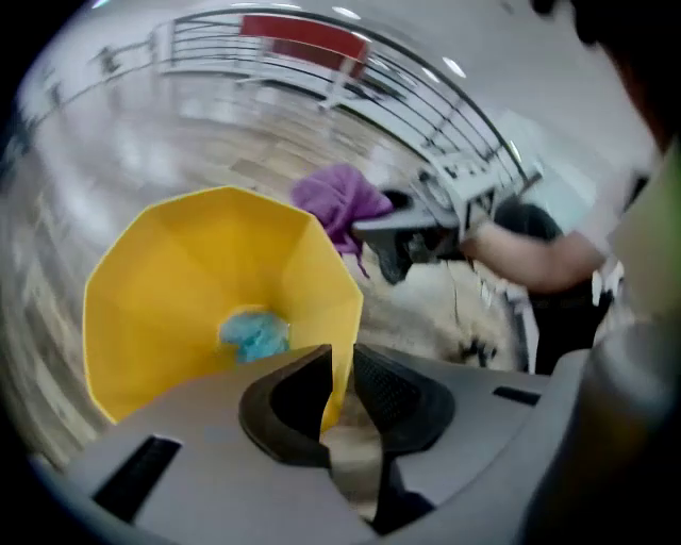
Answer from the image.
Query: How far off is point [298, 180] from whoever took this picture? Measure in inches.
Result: 23.5
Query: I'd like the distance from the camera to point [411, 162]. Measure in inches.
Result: 57.3
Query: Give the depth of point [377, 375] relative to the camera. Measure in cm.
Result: 7.6
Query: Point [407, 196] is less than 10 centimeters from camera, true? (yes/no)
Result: No.
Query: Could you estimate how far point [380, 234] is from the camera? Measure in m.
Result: 0.179
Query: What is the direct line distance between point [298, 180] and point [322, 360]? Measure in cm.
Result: 67.6
